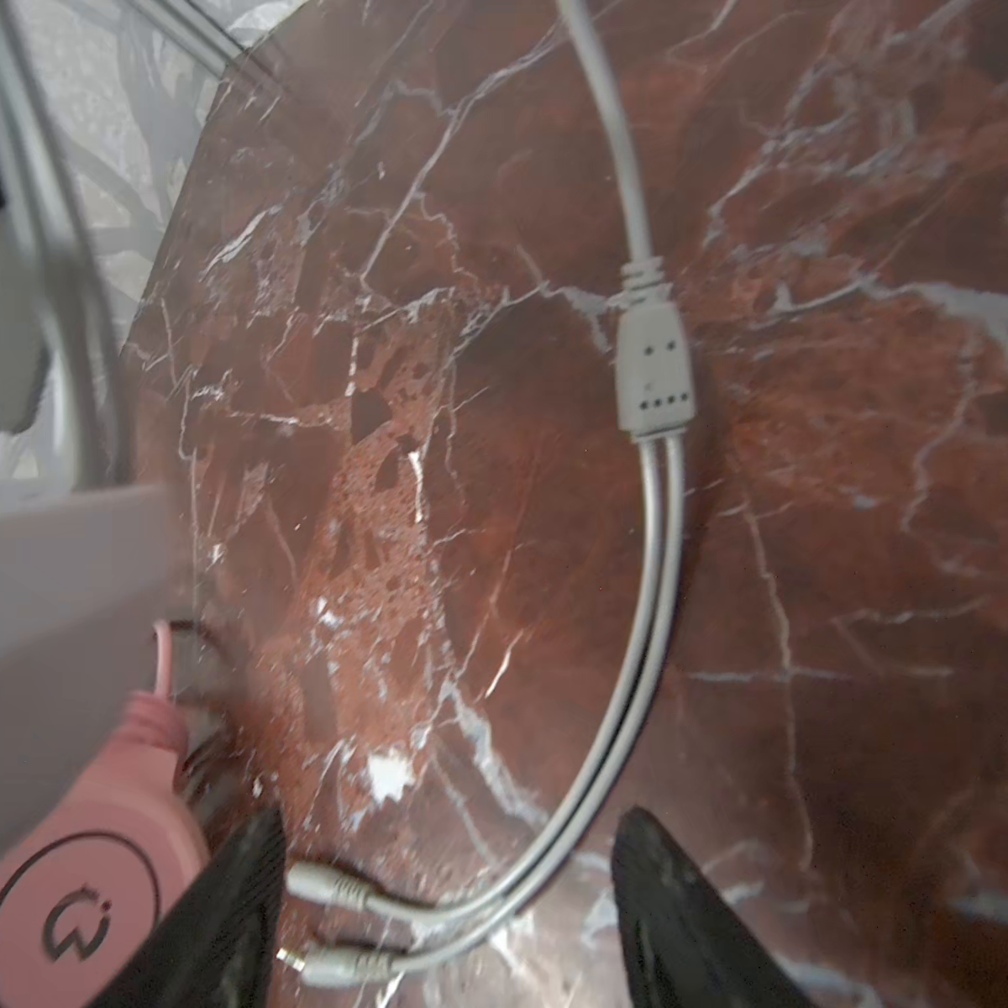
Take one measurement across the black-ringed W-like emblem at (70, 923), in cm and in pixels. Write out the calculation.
True size: about 2.0 cm
Opposite edges: (52, 908), (99, 947)
Apparent size = sqrt((99 - 52)^2 + (947 - 908)^2) = 61 px
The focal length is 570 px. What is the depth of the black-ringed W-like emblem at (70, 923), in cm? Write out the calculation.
Depth = focal length * true size / apparent size = 570 * 2.0 / 61 = 18.7 cm
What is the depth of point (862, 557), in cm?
10.8
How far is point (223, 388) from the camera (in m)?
0.36
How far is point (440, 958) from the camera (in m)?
0.15
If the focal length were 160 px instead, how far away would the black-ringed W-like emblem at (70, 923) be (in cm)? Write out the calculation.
Depth = focal length * true size / apparent size = 160 * 2.0 / 61 = 5.2 cm
